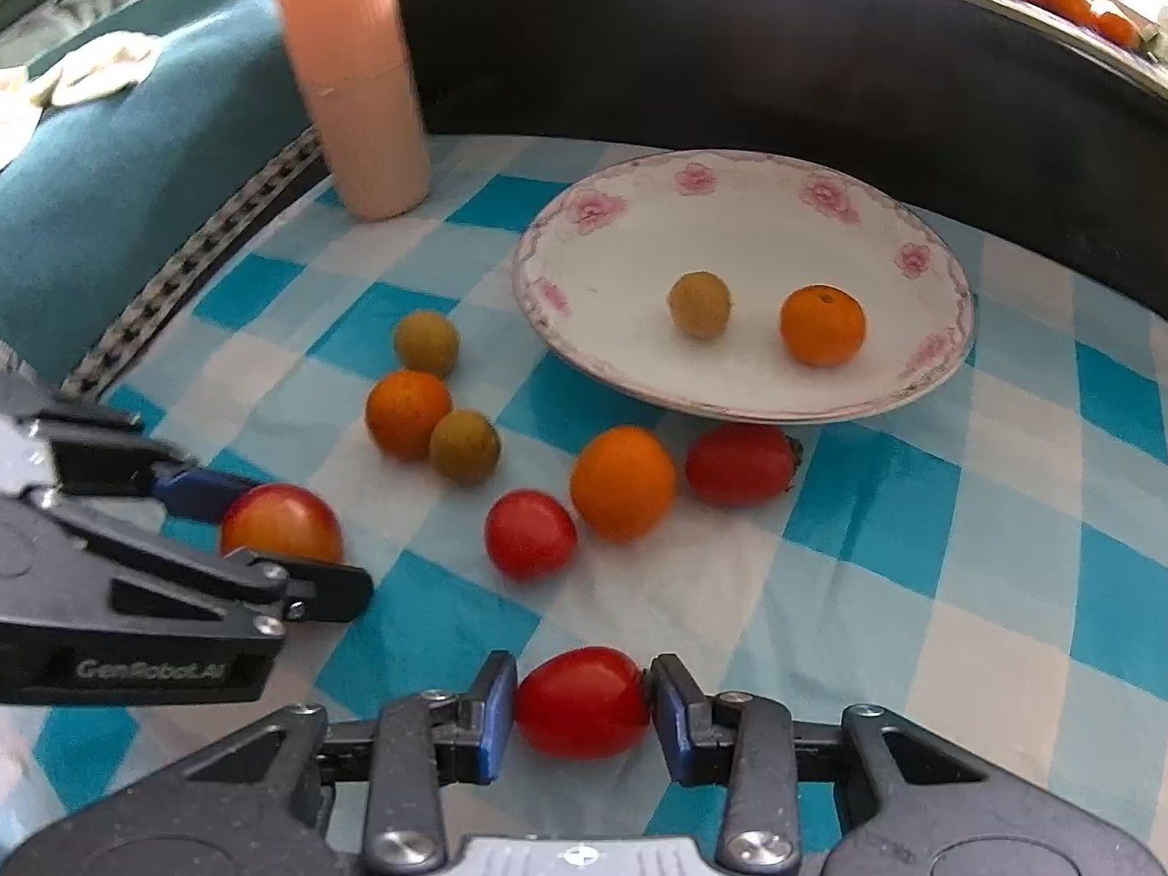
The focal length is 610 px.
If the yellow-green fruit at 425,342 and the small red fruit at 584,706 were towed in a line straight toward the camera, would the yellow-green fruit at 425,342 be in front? No.
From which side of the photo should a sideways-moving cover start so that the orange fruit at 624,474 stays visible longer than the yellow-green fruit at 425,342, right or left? Left.
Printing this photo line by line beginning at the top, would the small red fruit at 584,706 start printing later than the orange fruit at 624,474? Yes.
